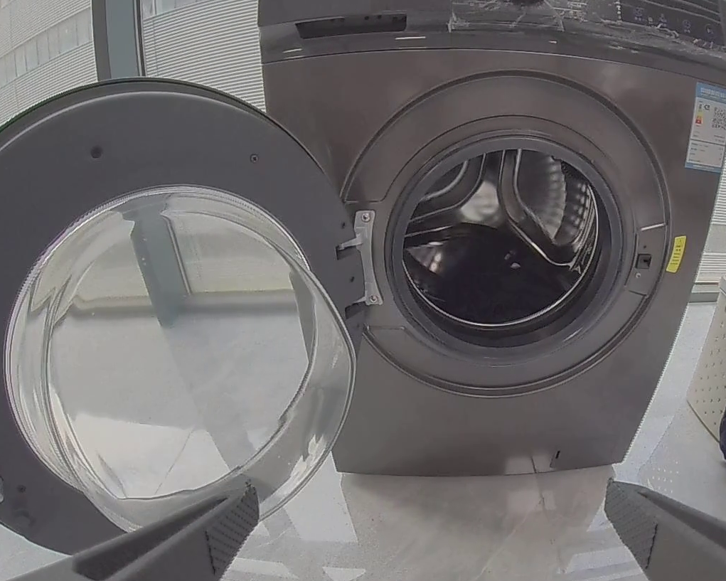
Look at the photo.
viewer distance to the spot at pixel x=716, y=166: 33 cm
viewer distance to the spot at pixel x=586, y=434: 56 cm
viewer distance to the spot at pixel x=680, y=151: 34 cm
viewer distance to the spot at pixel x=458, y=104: 38 cm
